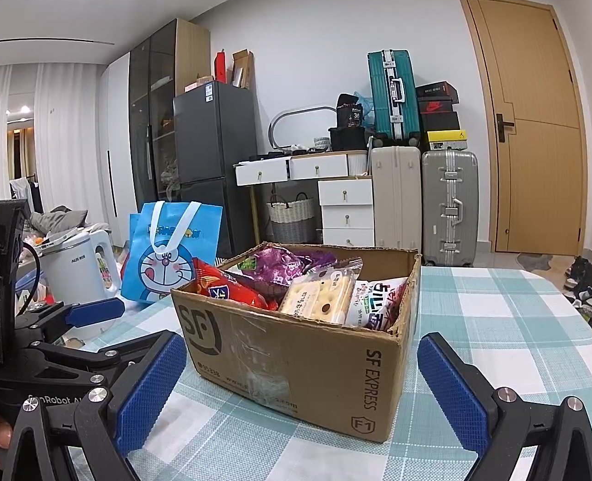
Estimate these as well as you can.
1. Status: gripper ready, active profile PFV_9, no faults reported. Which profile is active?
Profile PFV_9
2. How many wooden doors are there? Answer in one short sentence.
There is one wooden door.
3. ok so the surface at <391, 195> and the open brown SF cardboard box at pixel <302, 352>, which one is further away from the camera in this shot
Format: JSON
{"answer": "surface at <391, 195>"}
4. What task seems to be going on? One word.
Unpacking
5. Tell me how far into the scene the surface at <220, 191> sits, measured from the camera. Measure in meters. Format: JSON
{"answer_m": 2.275}
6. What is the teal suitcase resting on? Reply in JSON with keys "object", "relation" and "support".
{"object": "teal suitcase", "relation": "on", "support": "light-coloured suitcase"}
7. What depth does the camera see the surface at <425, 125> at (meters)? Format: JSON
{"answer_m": 1.678}
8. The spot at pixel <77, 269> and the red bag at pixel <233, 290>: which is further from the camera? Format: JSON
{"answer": "spot at pixel <77, 269>"}
